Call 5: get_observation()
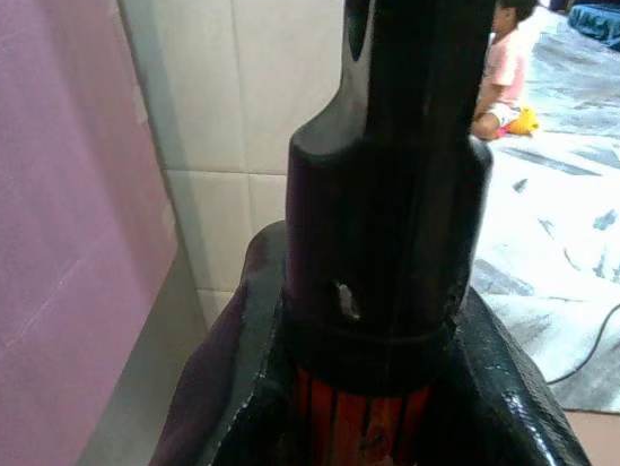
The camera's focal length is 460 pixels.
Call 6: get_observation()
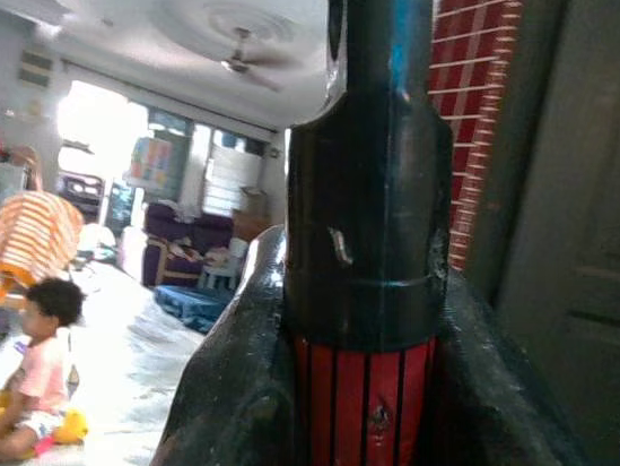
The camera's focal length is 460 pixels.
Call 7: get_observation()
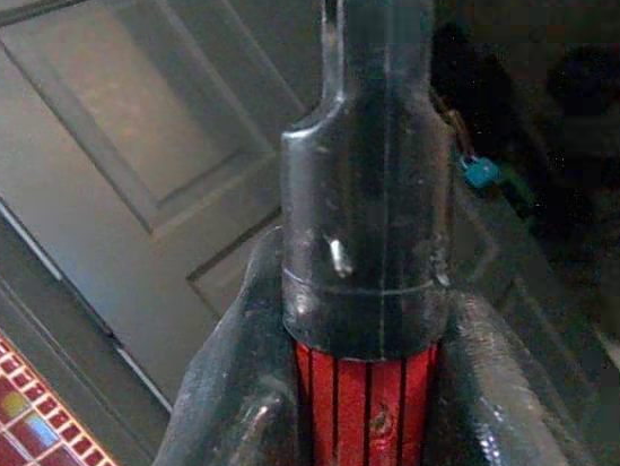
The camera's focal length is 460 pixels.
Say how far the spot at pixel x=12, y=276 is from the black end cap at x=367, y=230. 642 mm
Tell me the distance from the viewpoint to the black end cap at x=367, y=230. 57 mm
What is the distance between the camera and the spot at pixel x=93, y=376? 583 mm
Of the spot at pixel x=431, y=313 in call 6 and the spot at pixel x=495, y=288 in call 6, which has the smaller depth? the spot at pixel x=431, y=313 in call 6
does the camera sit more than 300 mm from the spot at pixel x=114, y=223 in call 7 yes
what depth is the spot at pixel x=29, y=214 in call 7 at 605 mm
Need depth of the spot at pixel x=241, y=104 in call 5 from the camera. 576 mm
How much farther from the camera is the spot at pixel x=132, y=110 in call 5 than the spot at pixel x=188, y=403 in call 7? 397 mm
